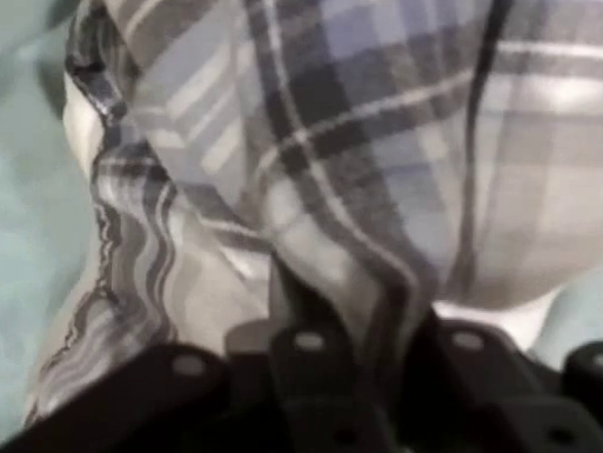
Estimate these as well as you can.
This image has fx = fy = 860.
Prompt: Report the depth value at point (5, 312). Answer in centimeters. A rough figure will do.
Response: The camera is 54 cm from point (5, 312).

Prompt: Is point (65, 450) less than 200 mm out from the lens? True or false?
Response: true

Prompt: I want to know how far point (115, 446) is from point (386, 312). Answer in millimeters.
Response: 54 mm or so.

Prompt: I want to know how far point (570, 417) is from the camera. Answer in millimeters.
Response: It's roughly 106 mm from the lens.

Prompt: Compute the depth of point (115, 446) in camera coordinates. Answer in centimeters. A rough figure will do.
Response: 10 cm or so.

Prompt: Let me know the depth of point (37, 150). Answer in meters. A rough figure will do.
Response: It's about 0.49 m away.

